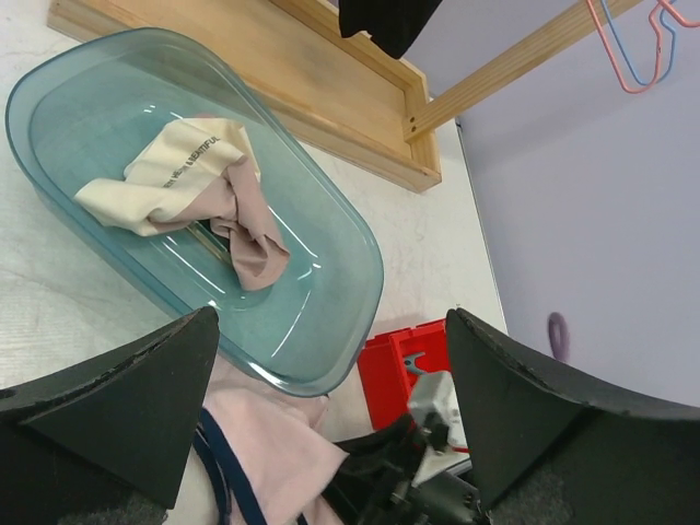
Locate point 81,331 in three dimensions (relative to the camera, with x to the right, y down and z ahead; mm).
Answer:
(-223, 54, 356)

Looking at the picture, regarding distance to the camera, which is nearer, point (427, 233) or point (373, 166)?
point (373, 166)

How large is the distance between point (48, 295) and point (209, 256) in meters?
0.149

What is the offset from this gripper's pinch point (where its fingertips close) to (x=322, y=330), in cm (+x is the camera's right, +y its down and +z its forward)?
(-2.5, 5.8, 36.0)

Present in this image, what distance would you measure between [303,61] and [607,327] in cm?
69.9

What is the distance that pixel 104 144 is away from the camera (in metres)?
0.412

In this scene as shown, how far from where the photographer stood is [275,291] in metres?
0.500

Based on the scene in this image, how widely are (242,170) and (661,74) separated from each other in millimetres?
753

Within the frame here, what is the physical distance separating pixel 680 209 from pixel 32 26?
0.915 meters

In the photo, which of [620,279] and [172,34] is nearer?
[172,34]

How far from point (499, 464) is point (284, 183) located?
45.4 centimetres

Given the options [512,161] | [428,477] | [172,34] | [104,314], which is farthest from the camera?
[512,161]

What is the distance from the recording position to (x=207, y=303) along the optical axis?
439 millimetres

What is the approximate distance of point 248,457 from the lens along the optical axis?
0.381 meters

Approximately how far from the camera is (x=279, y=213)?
53.2cm

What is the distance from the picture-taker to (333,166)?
0.634 m

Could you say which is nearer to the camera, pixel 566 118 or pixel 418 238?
pixel 418 238

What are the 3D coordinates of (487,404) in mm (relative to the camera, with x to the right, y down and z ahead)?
(35, 34, 106)

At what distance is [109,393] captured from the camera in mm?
82

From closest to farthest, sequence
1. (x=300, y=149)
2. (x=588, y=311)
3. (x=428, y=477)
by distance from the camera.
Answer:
(x=428, y=477) < (x=300, y=149) < (x=588, y=311)

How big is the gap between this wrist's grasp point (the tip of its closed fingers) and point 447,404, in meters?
0.186

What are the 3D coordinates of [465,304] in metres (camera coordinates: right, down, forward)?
(0.212, 0.067, 0.775)

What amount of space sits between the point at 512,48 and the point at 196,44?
0.459 metres

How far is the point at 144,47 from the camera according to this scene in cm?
39.6

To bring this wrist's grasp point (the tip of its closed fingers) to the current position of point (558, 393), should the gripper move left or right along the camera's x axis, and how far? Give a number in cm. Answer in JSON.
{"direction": "right", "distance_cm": 4.3}

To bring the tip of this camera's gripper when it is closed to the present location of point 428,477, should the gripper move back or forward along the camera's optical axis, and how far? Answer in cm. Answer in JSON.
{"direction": "forward", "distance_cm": 17.7}

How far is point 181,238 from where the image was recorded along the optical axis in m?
0.438
